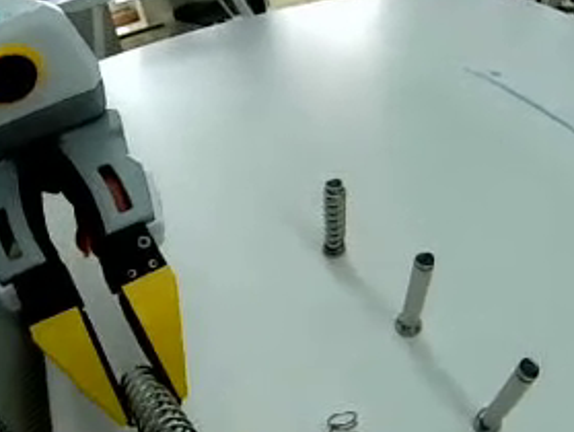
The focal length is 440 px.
Input: Do you think the surface at (371,190) or the surface at (361,268) is closer to the camera?
Output: surface at (361,268)
Input: Do you think the surface at (116,190) or the surface at (428,332) is closer to the camera?
Output: surface at (116,190)
Input: Do you think the surface at (356,293) or the surface at (278,194) is closer to the camera?
Output: surface at (356,293)
